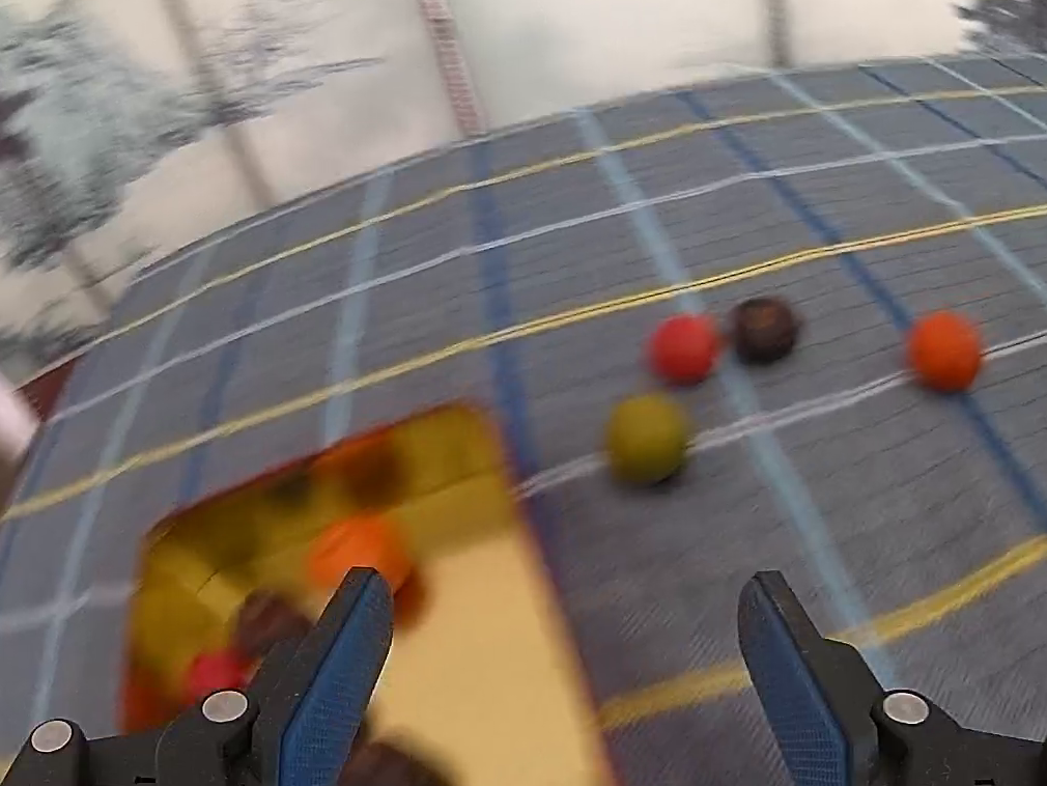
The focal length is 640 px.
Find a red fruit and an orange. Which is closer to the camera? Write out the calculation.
Red fruit: at (683, 347), depth ≈ 29.0 cm
Orange: at (942, 347), depth ≈ 24.9 cm
Comparison: 24.9 < 29.0
Closer: orange
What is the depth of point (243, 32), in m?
0.829
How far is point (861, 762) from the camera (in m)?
0.065
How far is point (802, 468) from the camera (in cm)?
25.6
